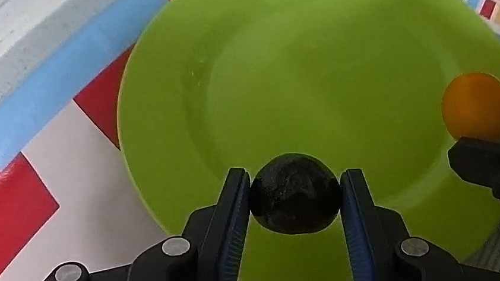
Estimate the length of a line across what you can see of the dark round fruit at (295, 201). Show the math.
True span ≈ 2.6 cm
Edges: (293, 235), (299, 153)
Span in the image = √((299 − 293)² + (235 − 153)²) = 82 px
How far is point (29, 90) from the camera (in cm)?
18.1
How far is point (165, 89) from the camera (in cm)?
18.3
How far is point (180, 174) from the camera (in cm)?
15.5
